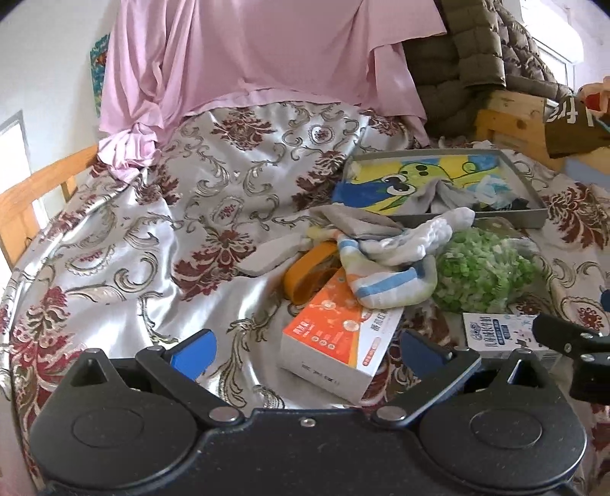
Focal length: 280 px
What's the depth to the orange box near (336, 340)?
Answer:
20.9cm
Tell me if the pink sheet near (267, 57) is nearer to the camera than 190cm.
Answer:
yes
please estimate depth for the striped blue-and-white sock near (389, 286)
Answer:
23.9cm
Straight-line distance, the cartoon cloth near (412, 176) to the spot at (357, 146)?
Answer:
15.2cm
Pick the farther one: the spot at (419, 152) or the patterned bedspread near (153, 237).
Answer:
the spot at (419, 152)
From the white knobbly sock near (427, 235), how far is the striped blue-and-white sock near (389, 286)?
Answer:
6.2cm
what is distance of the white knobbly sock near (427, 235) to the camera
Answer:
24.7cm
